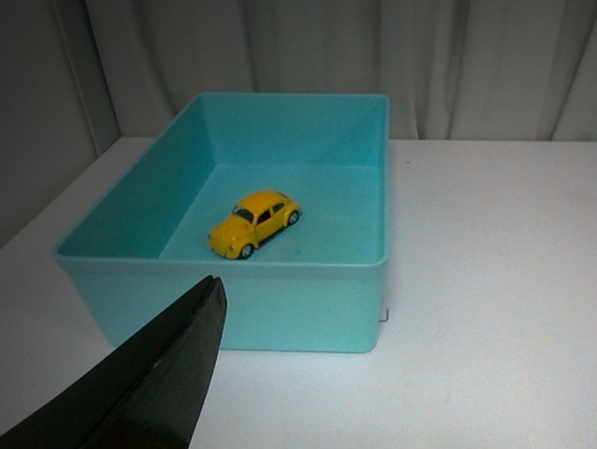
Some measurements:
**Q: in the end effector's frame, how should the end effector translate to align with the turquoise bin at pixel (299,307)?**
Left by 5.9 cm, down by 19.0 cm

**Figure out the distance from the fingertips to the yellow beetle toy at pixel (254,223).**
39.2 cm

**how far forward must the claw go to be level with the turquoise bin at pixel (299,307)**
18.2 cm

